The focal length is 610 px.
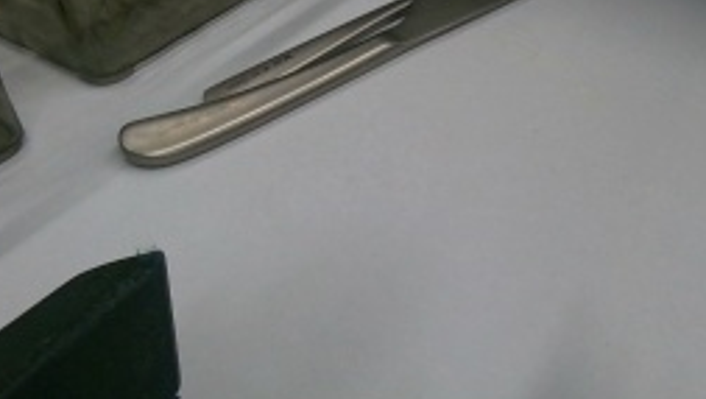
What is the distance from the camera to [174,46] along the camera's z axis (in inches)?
9.73

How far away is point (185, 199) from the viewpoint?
19.1cm

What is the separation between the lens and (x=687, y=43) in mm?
269

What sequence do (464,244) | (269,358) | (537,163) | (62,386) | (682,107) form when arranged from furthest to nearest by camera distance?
(682,107) → (537,163) → (464,244) → (269,358) → (62,386)

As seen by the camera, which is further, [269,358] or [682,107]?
[682,107]

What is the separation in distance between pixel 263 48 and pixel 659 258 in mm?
167

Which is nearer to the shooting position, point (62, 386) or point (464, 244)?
point (62, 386)

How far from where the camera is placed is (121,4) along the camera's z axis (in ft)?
0.713

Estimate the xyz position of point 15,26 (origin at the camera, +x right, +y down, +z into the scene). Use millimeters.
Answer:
(-119, -61, 232)

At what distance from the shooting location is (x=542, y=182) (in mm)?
202

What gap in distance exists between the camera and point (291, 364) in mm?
153

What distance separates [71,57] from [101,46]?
14 mm

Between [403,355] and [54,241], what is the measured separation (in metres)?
0.103

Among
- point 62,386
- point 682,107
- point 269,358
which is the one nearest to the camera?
point 62,386

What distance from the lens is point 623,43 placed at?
0.266 meters

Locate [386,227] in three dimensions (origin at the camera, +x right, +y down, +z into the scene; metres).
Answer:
(0.011, 0.009, 0.186)

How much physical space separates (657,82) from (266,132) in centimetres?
16.3

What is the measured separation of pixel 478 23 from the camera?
0.271m

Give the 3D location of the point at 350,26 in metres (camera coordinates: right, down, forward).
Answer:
(0.000, -0.071, 0.255)

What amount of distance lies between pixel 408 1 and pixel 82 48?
0.431ft

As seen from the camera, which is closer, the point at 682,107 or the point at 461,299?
the point at 461,299

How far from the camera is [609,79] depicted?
246mm

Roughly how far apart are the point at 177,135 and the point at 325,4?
10.8 centimetres
